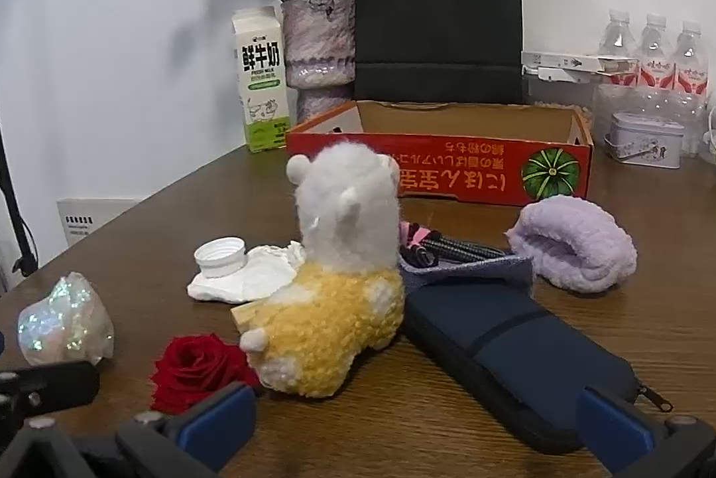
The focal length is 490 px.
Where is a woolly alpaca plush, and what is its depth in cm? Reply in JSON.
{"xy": [337, 284], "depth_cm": 25.0}
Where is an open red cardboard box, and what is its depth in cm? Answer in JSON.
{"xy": [443, 164], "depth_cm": 49.2}
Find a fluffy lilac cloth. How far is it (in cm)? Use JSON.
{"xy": [576, 244], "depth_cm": 32.4}
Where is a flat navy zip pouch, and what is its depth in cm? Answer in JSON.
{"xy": [516, 357], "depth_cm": 23.6}
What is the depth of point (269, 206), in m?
0.520
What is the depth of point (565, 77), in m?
0.640
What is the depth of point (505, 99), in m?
0.675
